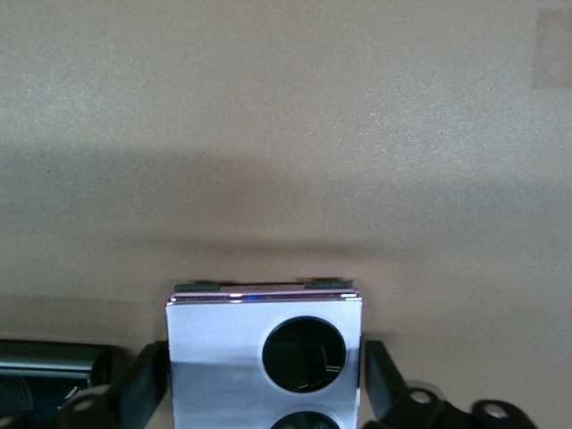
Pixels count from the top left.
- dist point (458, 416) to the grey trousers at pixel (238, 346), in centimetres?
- I can't find the grey trousers in this picture.
